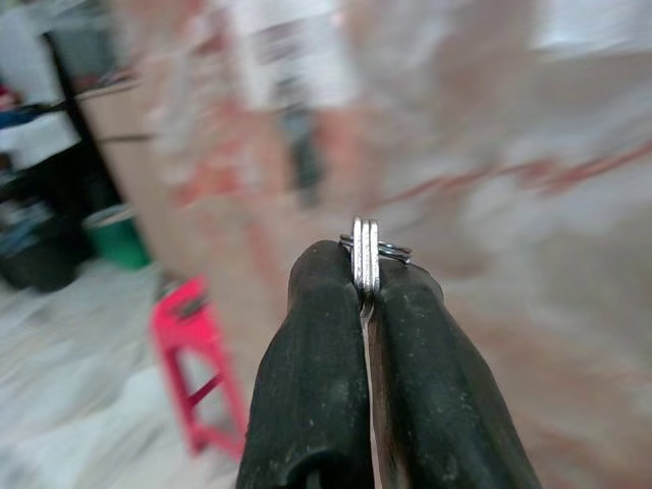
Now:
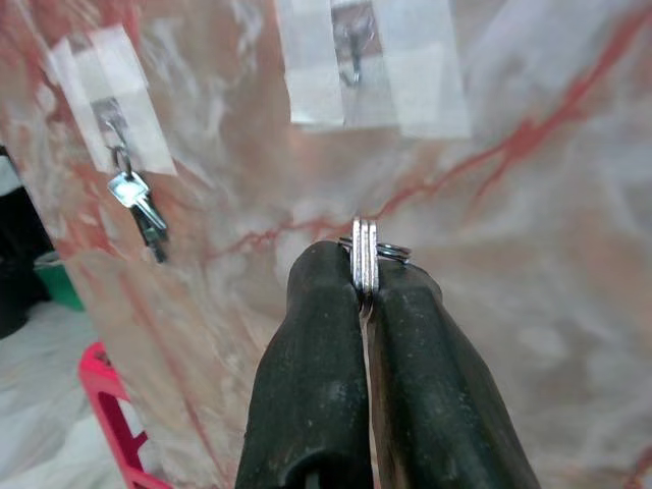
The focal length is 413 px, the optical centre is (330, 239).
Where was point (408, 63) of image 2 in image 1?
out of view
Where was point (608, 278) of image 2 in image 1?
out of view
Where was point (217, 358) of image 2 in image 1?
hidden
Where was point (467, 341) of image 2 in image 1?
on the gripper
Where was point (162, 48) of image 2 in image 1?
out of view
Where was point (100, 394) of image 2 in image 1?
[170, 347]
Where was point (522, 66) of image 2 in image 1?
out of view
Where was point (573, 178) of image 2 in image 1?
out of view
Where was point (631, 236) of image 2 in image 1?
out of view
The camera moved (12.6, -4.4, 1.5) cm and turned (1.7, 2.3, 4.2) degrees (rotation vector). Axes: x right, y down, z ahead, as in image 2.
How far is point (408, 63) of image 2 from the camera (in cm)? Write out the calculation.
In image 1: out of view, so can't triangulate
Depth by eye ≈ 19.7 cm
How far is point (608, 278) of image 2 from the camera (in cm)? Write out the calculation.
In image 1: out of view, so can't triangulate
Depth by eye ≈ 19.2 cm
